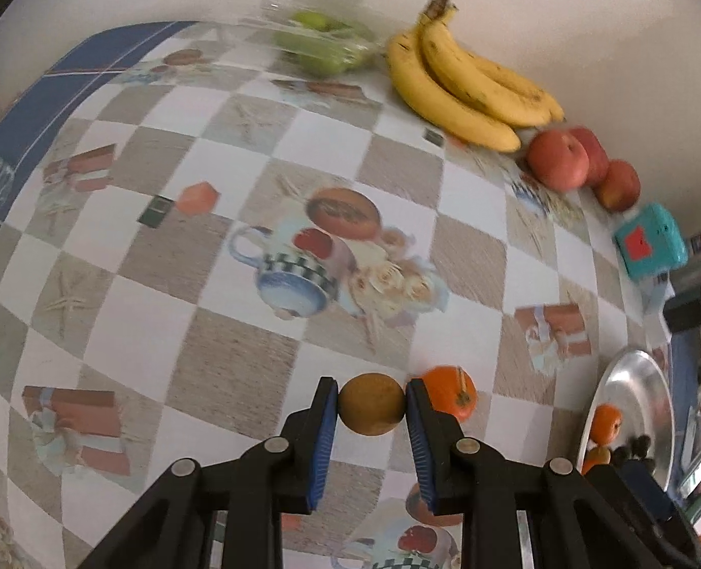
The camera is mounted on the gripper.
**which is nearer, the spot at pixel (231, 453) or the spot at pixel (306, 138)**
Should be the spot at pixel (231, 453).

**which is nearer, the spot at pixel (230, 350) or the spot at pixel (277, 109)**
Should be the spot at pixel (230, 350).

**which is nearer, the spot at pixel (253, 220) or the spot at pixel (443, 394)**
Should be the spot at pixel (443, 394).

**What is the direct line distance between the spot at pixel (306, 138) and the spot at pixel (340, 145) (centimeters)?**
Around 2.8 centimetres, point to point.

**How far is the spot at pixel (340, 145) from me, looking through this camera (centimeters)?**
It's roughly 23.2 centimetres from the lens.

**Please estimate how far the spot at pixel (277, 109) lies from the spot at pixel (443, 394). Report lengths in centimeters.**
Just about 25.0 centimetres.

